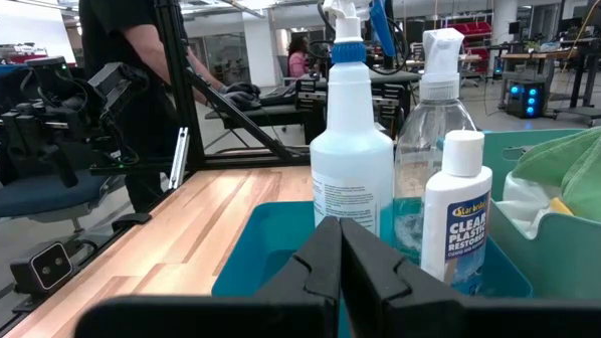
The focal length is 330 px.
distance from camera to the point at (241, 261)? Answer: 343 mm
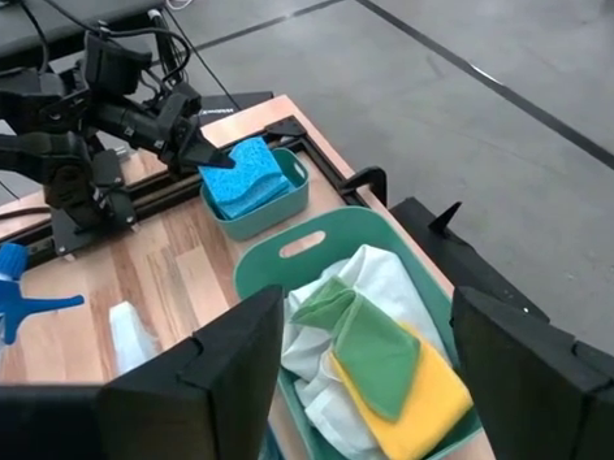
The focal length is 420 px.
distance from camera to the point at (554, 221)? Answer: 1598 mm
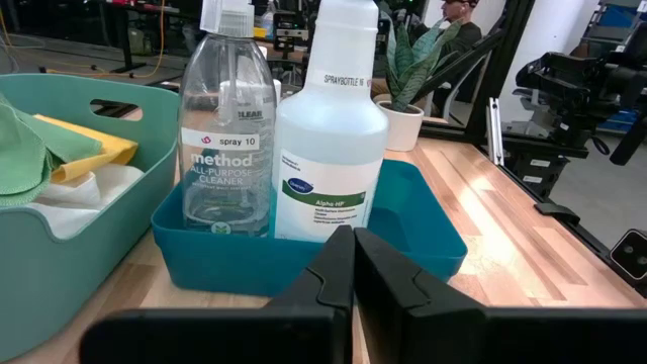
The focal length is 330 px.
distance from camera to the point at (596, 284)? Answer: 361 mm
